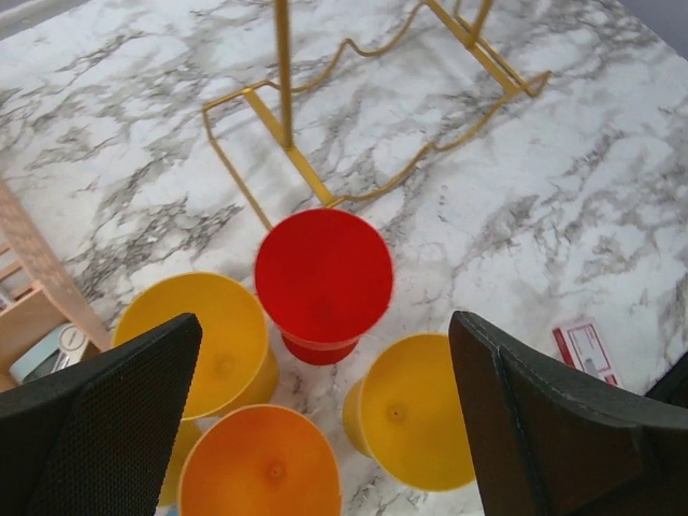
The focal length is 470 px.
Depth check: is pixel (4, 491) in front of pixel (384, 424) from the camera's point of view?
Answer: yes
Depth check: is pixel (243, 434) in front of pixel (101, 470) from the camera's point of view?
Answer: no
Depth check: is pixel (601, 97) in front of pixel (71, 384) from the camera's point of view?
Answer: no
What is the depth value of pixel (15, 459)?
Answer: 65 millimeters
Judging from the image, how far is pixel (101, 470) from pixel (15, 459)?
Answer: 26 millimeters
